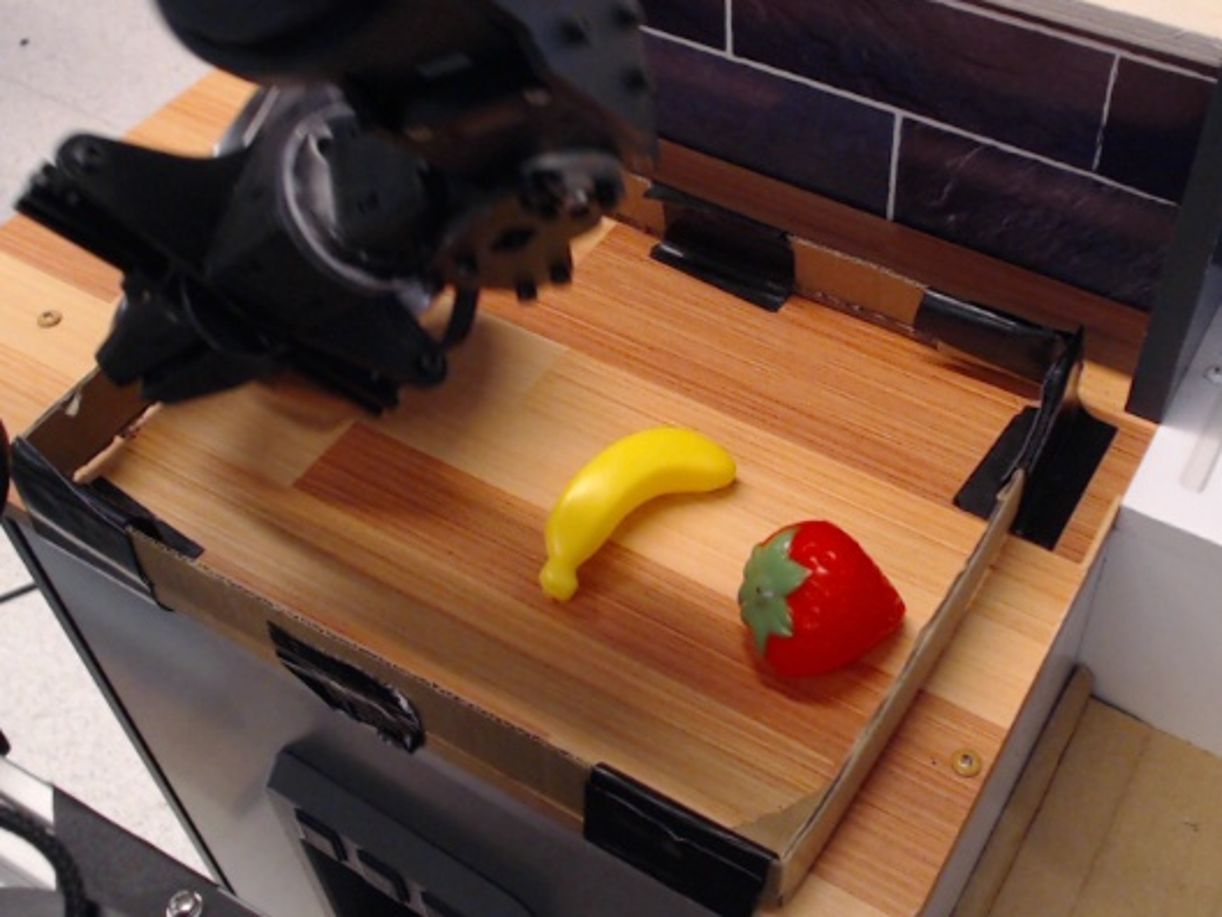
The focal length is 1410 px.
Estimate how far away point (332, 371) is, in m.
0.358
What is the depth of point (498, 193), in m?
0.253
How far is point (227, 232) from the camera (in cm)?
31.7
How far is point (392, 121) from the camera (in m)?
0.229
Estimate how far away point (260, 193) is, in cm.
31.4
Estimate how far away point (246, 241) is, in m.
0.305
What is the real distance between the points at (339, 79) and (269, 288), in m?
0.142
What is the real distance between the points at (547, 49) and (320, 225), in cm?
9.6
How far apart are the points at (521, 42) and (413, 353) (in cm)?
15.1
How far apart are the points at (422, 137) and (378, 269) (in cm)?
7.2
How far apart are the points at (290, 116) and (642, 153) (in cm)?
11.5
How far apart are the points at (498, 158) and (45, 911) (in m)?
0.159
